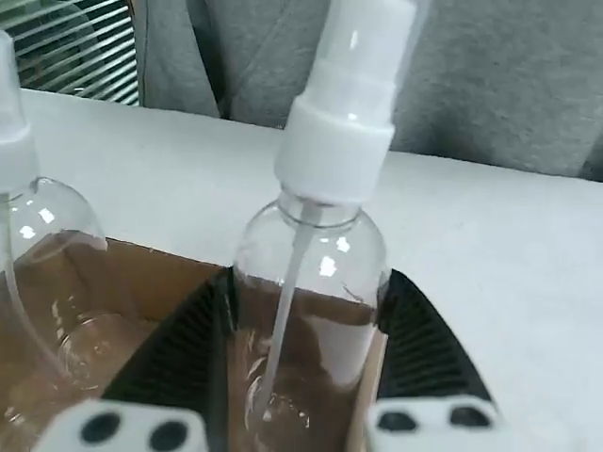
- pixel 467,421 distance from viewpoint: 0.07 m
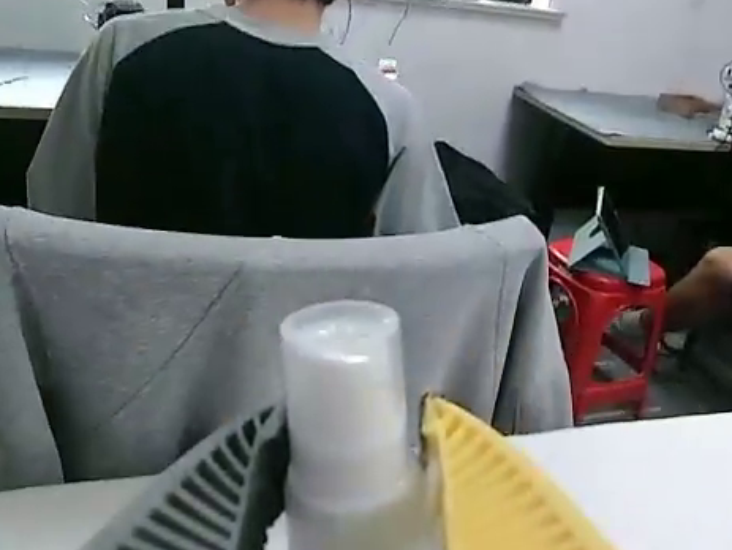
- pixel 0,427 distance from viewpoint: 0.49 m
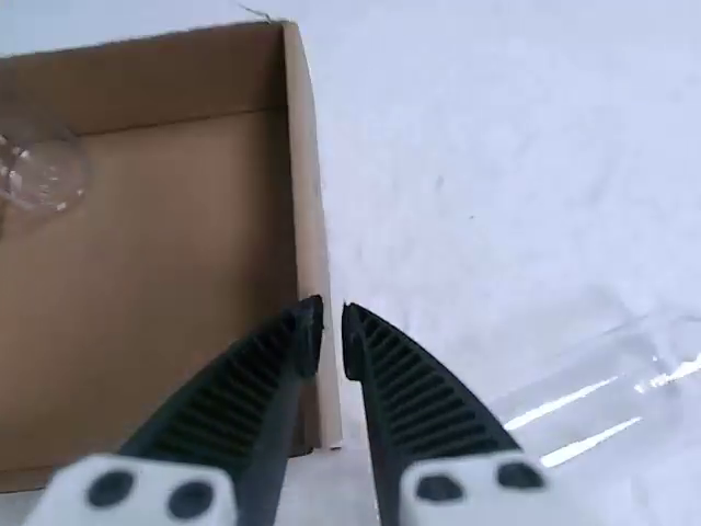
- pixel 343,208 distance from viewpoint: 0.23 m
